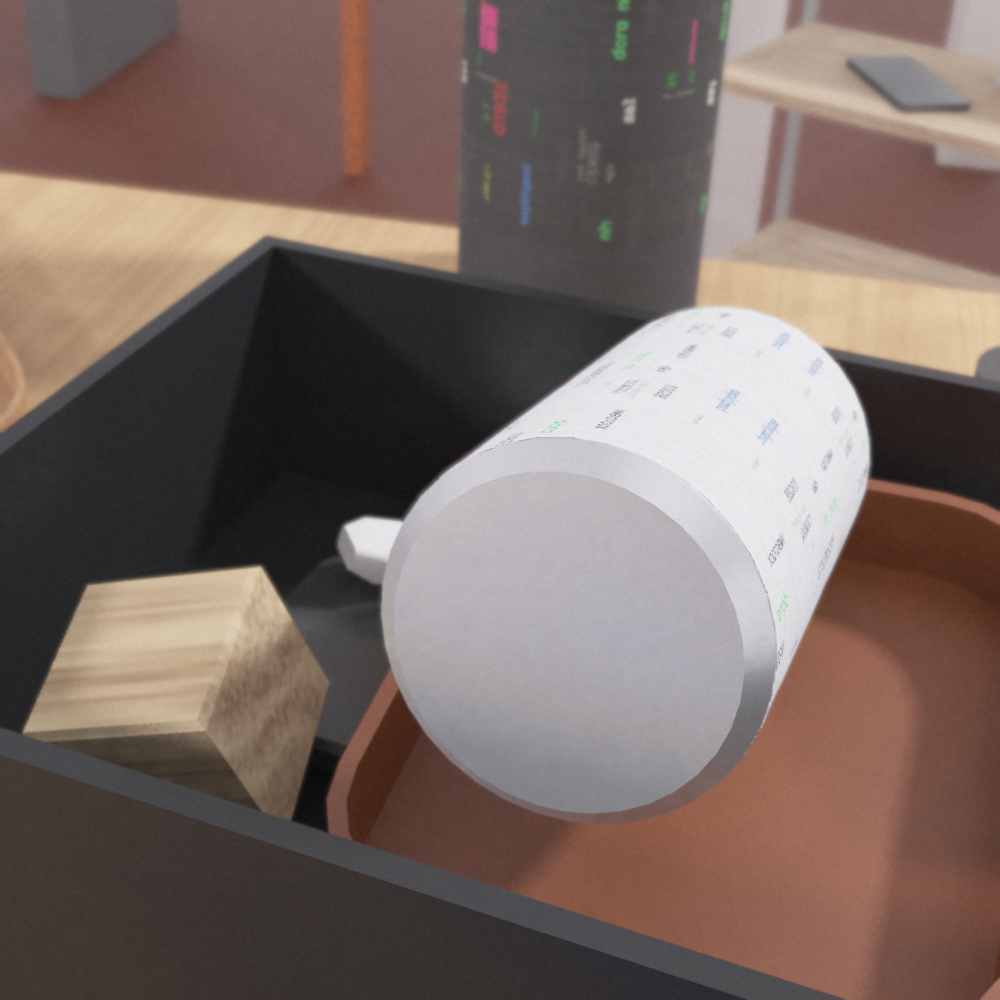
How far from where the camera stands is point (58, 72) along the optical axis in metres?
3.306

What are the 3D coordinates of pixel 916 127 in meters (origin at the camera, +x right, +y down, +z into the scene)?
(0.369, -0.330, 1.358)

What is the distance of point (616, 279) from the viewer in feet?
1.684

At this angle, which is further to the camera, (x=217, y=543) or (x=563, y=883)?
(x=217, y=543)

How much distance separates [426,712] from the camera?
0.254 meters

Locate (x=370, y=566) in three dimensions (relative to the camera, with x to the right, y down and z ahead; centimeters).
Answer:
(-3.1, 1.6, 37.2)

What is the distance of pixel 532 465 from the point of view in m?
0.235

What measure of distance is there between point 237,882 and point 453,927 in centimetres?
3.7

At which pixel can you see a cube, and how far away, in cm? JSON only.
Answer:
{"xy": [188, 686], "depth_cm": 28.8}

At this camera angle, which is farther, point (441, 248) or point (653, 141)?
point (441, 248)

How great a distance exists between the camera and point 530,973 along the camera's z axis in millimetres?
224

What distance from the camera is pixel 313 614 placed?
0.371 m

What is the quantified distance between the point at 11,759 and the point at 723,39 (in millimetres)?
349

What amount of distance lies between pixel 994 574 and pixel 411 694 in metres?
0.157

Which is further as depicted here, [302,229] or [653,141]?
[302,229]

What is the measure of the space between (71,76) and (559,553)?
10.944ft

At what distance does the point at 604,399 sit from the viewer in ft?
0.850

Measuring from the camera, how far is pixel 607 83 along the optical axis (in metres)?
0.476
